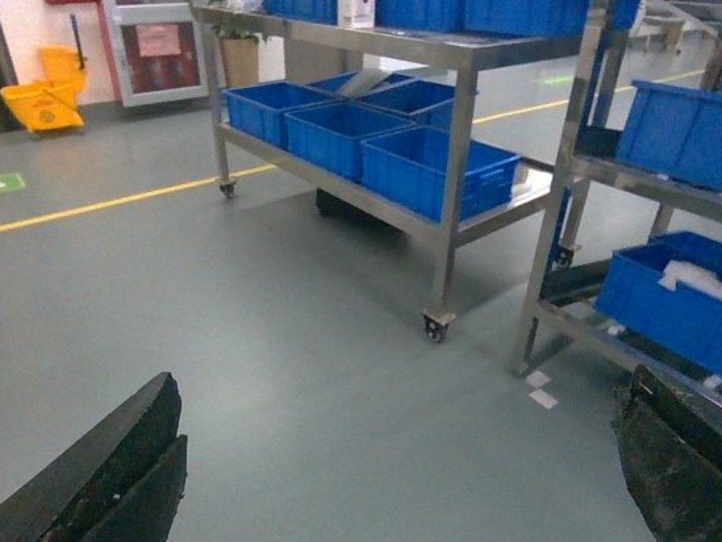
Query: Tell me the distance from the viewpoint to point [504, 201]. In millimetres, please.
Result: Somewhere near 1678 mm.
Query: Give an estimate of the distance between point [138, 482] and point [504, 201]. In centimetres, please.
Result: Somewhere around 168.5 cm.
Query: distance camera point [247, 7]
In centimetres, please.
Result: 203.0 cm, roughly.
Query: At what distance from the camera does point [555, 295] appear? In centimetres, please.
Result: 148.2 cm from the camera.
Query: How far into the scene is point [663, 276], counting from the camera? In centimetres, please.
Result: Estimated at 126.6 cm.
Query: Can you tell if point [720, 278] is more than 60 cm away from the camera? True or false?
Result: true
